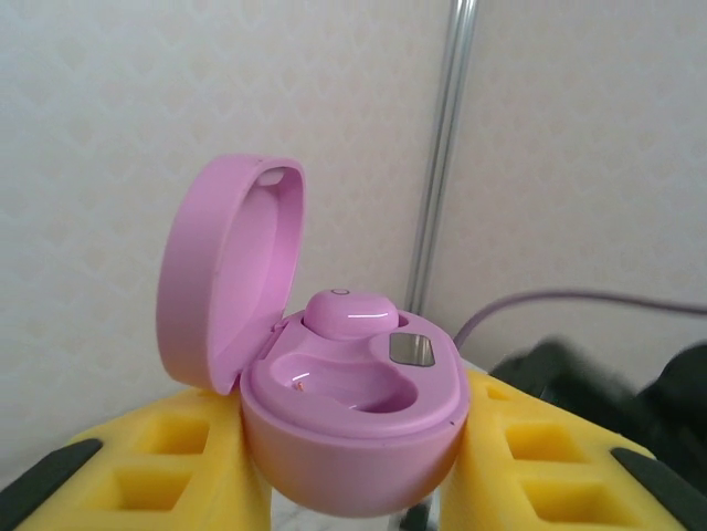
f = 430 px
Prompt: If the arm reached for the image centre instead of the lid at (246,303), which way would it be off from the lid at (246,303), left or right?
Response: right

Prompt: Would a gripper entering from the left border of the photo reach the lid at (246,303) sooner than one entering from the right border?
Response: yes

